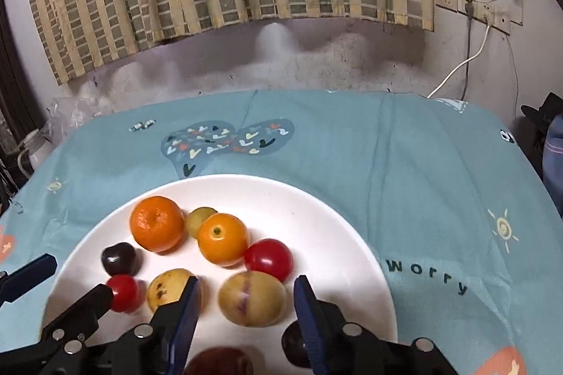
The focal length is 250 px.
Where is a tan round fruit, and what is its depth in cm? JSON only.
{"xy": [191, 227], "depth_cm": 19.6}
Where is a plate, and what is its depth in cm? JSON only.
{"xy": [342, 270], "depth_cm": 15.3}
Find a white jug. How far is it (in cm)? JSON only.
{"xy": [37, 155], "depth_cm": 66.0}
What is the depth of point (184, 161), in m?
0.273
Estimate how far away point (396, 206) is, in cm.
19.1
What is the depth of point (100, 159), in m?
0.346
